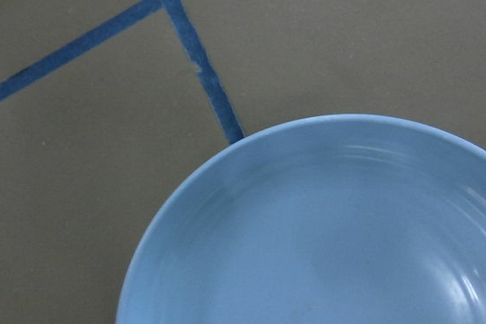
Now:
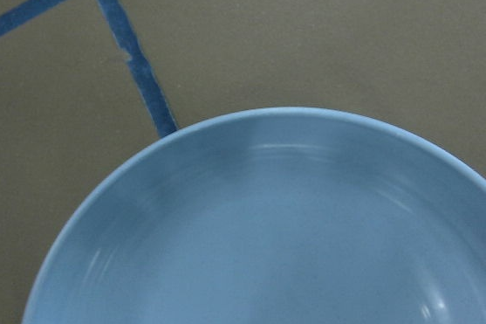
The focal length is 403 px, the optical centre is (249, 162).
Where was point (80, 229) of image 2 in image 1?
[167, 218]
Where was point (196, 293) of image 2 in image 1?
[262, 275]
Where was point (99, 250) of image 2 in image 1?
[180, 236]
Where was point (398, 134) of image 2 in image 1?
[444, 137]
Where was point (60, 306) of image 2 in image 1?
[149, 284]
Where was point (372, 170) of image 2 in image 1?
[419, 168]
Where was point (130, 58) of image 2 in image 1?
[200, 70]
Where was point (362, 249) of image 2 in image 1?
[410, 237]
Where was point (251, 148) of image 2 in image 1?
[311, 148]
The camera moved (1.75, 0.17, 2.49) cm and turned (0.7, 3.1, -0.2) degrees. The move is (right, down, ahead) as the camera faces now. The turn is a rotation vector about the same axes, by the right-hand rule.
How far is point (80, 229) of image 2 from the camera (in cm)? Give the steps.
Match in image 1: (167, 218)
Lens distortion: small
Corrected for the turn = (167, 218) rotated by (-0.7, -3.1, 0.2) degrees = (144, 223)
Parallax in x = 144 - 80 = 64 px
Pixels from centre = 144 - 249 = -105 px
Depth = (focal length × move right - pixels from centre × move ahead) / parallax = (403 × 1.75 - (-105) × 2.49) / 64 = (705.25 - (-261.45)) / 64 = 966.7 / 64 = 15.1 cm
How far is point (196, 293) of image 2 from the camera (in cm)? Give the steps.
Match in image 1: (262, 275)
Lens distortion: small
Corrected for the turn = (262, 275) rotated by (-0.7, -3.1, 0.2) degrees = (240, 280)
Parallax in x = 240 - 196 = 44 px
Pixels from centre = 240 - 249 = -9 px
Depth = (focal length × move right - pixels from centre × move ahead) / parallax = (403 × 1.75 - (-9) × 2.49) / 44 = (705.25 - (-22.41)) / 44 = 727.66 / 44 = 16.5 cm
